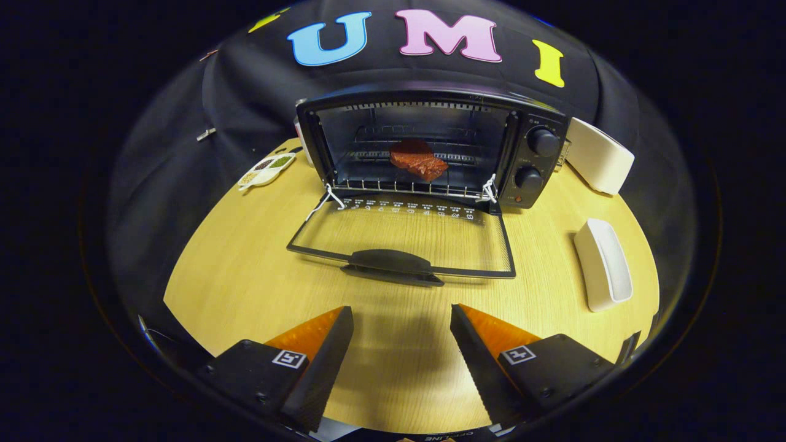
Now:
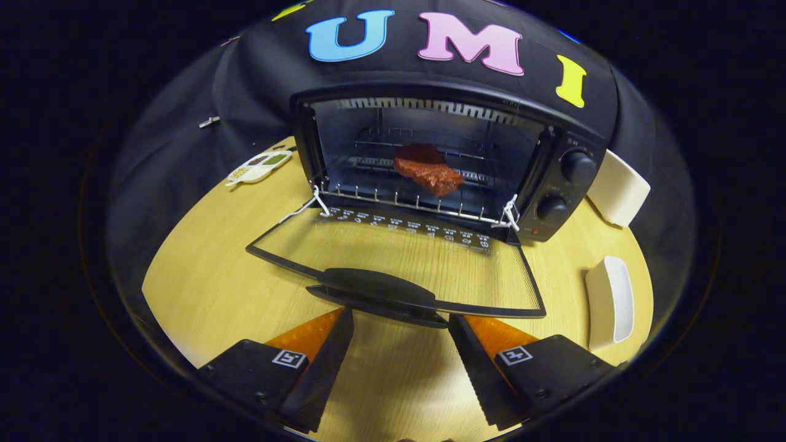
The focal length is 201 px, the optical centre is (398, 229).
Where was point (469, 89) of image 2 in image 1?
[442, 90]
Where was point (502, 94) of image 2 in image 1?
[469, 91]
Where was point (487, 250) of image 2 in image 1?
[477, 220]
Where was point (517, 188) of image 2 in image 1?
[495, 164]
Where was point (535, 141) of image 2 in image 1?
[504, 124]
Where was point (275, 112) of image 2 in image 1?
[271, 117]
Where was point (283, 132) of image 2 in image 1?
[282, 136]
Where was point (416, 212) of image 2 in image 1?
[413, 195]
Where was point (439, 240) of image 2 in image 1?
[435, 217]
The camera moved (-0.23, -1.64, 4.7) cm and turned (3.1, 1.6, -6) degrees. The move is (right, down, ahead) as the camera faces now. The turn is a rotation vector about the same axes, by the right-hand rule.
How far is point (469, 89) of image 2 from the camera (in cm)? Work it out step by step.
Match in image 1: (442, 90)
Lens distortion: too large to triangulate
Depth ≈ 11.9 cm
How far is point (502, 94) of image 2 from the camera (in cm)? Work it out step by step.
Match in image 1: (469, 91)
Lens distortion: too large to triangulate
Depth ≈ 11.4 cm
